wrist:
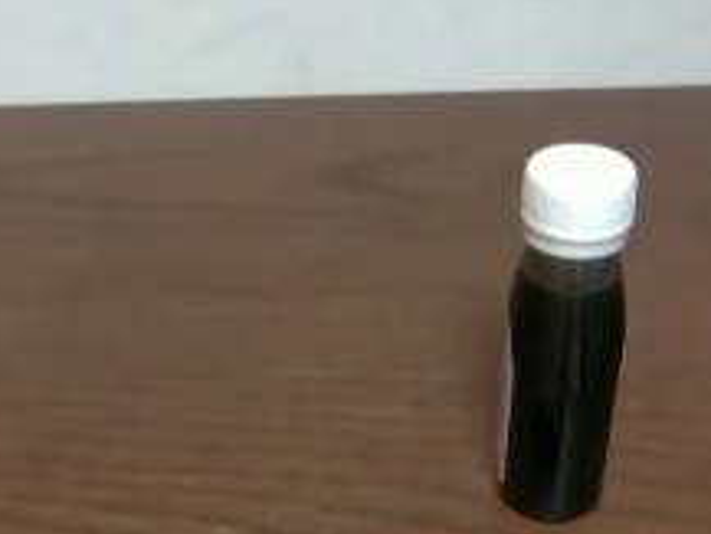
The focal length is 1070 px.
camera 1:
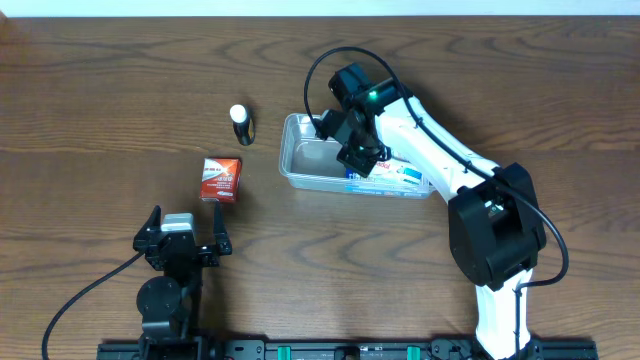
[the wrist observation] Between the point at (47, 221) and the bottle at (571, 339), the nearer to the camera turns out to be the bottle at (571, 339).
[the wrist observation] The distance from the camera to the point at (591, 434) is 0.319 m.
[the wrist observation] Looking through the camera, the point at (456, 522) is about 0.333 m away.
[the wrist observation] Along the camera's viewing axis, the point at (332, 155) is 0.543 m out.
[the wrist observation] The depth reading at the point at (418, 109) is 0.585 m.
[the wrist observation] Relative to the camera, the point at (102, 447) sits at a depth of 0.362 m.
